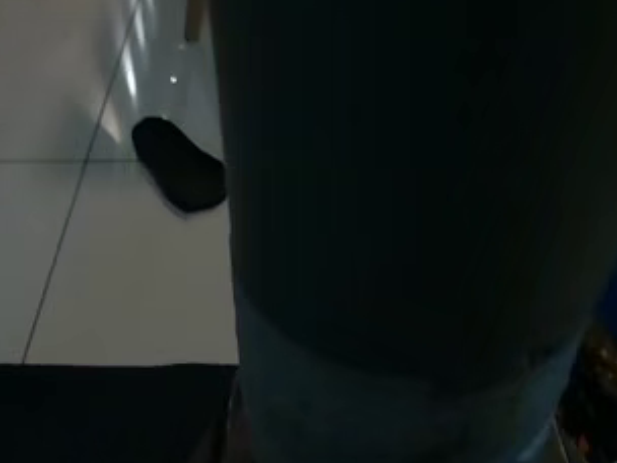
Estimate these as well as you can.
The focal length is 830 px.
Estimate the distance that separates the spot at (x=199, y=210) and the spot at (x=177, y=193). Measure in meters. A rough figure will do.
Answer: 0.04 meters
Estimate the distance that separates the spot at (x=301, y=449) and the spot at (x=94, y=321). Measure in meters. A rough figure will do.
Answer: 0.88 meters
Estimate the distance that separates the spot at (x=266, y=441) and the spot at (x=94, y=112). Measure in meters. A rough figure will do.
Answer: 1.19 meters
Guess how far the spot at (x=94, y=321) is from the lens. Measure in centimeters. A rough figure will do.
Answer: 90 centimeters
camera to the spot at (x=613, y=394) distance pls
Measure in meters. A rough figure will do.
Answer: 0.56 meters
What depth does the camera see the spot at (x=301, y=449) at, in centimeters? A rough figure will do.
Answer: 6 centimeters
